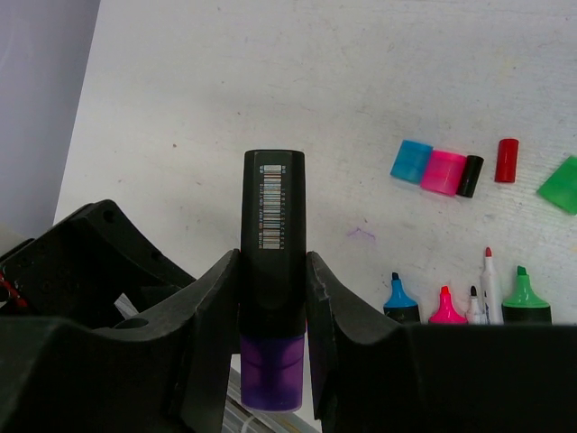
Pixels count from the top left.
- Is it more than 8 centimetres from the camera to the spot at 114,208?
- Yes.
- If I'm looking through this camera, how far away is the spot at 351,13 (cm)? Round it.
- Approximately 32 centimetres.
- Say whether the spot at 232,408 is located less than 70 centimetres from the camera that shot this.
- Yes.
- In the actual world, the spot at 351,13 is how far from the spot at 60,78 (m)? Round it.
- Approximately 0.51 metres.
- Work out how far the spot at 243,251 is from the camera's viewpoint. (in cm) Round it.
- Approximately 14 centimetres.
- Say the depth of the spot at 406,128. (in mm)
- Approximately 296 millimetres.
